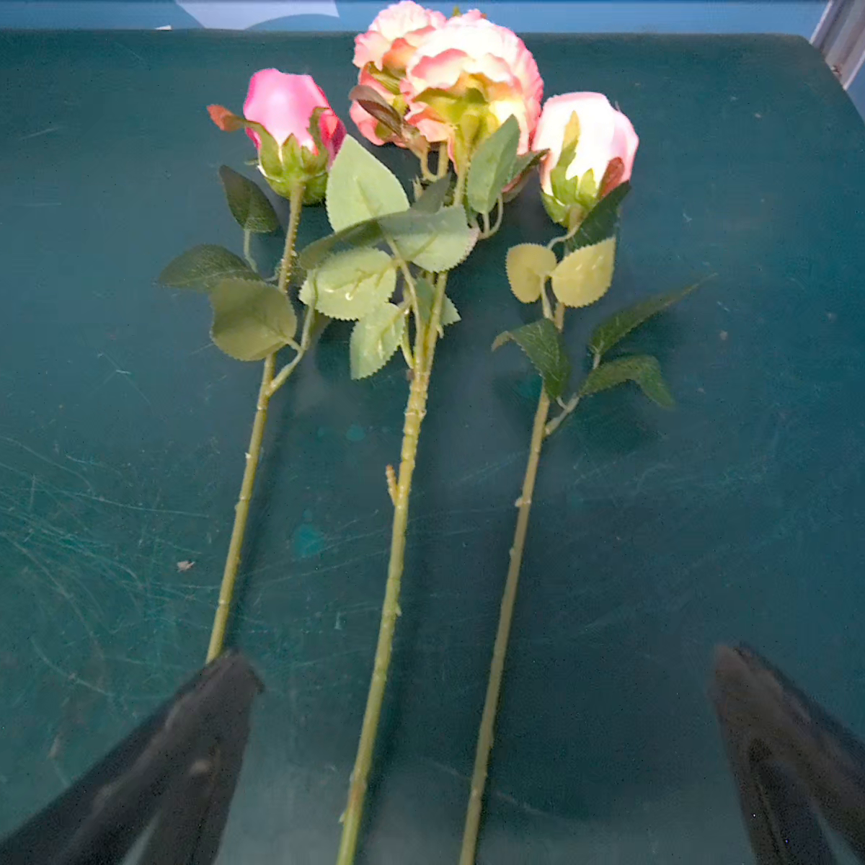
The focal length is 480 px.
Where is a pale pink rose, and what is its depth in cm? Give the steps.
Position in the image: (605, 127)
Edges: (533, 144), (636, 134)
Span in pixels = √((636 − 533)² + (144 − 134)²) = 103 px
Real span ≈ 5.4 cm
Distance from the camera = focal length × real span / span in pixels = 480 × 5.4 / 103 = 25.2 cm
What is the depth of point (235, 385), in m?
0.232
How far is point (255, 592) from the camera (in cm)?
18.5
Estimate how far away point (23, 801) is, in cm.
15.3
